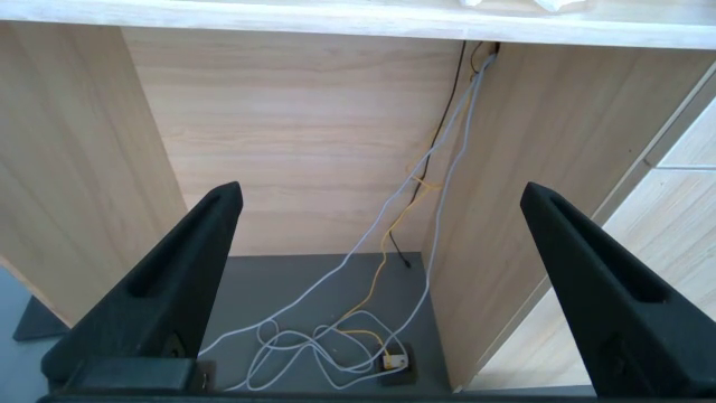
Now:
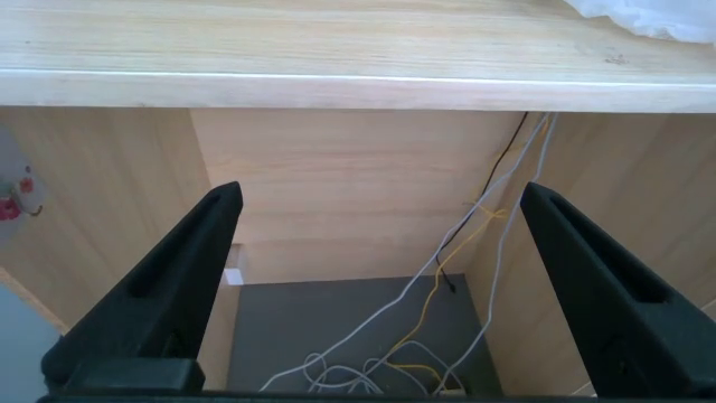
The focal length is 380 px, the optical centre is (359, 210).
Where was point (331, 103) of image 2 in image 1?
[98, 18]
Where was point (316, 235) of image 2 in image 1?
[271, 207]
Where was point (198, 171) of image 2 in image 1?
[151, 139]
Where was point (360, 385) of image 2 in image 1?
[308, 348]
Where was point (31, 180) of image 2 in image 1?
out of view
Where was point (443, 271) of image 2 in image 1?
[397, 248]
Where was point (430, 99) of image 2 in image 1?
[166, 15]
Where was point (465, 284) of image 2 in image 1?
[421, 261]
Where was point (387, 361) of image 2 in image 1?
[336, 327]
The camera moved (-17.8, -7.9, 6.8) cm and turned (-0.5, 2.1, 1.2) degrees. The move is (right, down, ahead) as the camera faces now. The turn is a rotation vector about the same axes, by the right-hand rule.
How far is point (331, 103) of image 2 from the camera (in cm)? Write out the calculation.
Same point in image 1: (98, 18)
Lens distortion: small
With the camera's turn undone = (98, 18) rotated by (0.5, -2.1, -1.2) degrees = (72, 14)
Disparity in x = 72 − 331 = -259 px
Pixels from centre = 72 − 359 = -287 px
Depth = (focal length × move right − pixels from centre × move ahead) / disparity = (380 × (-17.8) − (-287) × 6.8) / (-259) = (-6764 − (-1951.6)) / (-259) = -4812.4 / (-259) = 18.6 cm
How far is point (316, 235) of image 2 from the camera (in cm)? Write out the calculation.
Same point in image 1: (271, 207)
Lens distortion: small
With the camera's turn undone = (271, 207) rotated by (0.5, -2.1, -1.2) degrees = (256, 206)
Disparity in x = 256 − 316 = -60 px
Pixels from centre = 256 − 359 = -103 px
Depth = (focal length × move right − pixels from centre × move ahead) / disparity = (380 × (-17.8) − (-103) × 6.8) / (-60) = (-6764 − (-700.4)) / (-60) = -6063.6 / (-60) = 101.1 cm
